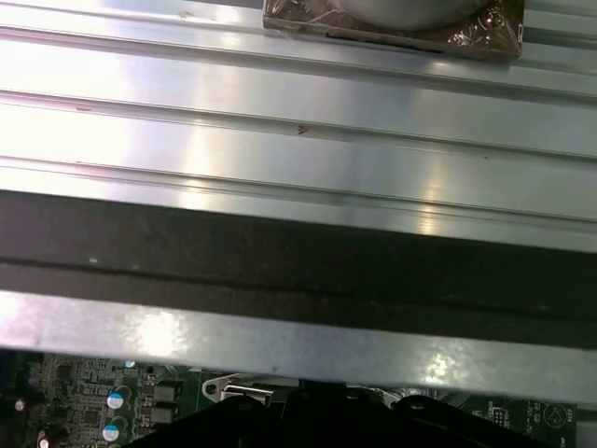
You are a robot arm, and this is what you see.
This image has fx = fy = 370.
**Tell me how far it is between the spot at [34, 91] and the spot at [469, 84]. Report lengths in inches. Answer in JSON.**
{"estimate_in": 10}

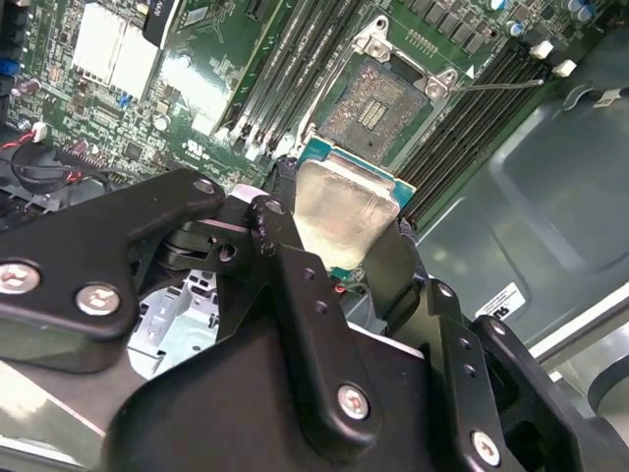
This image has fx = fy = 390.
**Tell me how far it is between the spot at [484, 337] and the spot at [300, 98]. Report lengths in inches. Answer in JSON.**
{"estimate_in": 8}

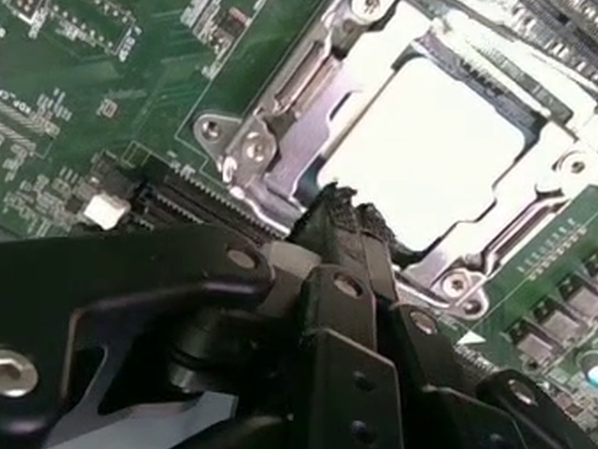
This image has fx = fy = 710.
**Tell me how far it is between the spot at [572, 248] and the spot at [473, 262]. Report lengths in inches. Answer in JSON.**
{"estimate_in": 1}

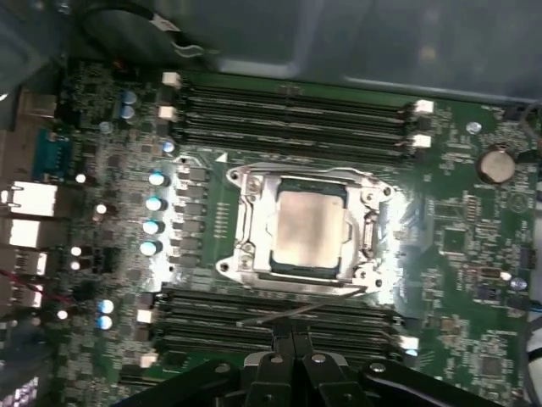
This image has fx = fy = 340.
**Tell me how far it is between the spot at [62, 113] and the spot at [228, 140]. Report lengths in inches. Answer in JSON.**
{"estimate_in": 4}

